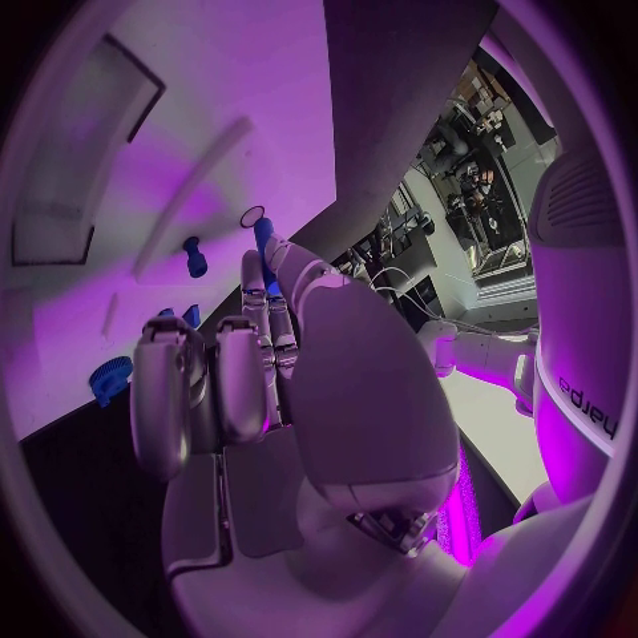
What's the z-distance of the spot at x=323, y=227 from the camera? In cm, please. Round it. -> 29
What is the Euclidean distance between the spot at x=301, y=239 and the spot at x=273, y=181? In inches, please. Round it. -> 6
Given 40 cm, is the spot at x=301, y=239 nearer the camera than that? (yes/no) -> yes
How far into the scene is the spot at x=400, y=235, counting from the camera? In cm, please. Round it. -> 133
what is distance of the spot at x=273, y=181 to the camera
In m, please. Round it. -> 0.12
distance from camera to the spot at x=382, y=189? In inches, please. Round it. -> 12
